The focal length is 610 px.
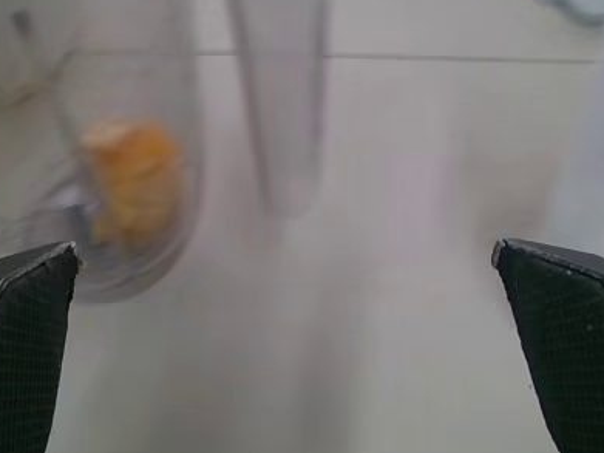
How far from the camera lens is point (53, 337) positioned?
0.08 meters

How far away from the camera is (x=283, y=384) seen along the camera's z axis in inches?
9.06

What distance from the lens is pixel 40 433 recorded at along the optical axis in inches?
3.05

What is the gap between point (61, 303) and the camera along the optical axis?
0.292 ft

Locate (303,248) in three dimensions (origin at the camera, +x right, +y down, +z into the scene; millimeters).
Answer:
(0, 10, 279)

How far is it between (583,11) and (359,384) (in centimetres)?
29.8

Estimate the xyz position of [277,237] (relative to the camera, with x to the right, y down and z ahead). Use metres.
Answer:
(-0.012, 0.005, 0.283)

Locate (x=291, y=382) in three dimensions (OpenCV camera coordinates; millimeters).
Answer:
(-4, 59, 231)

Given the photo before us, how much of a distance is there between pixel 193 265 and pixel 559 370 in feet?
0.67

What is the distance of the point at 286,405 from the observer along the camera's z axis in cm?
22.4

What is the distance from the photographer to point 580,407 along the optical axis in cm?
8.1

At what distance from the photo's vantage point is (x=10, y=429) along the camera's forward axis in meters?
0.07

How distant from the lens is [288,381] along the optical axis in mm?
231

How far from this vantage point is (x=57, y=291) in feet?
0.28
